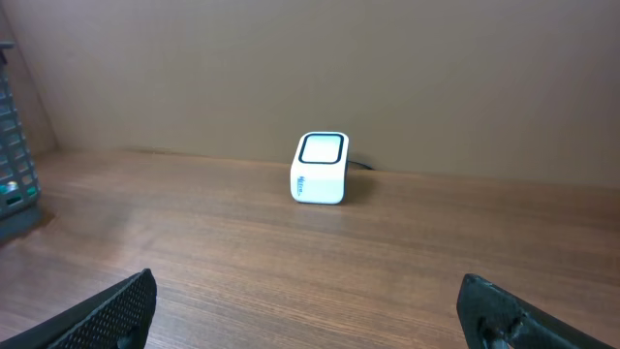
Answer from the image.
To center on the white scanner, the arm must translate right.
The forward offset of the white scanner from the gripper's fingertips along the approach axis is 429 millimeters.
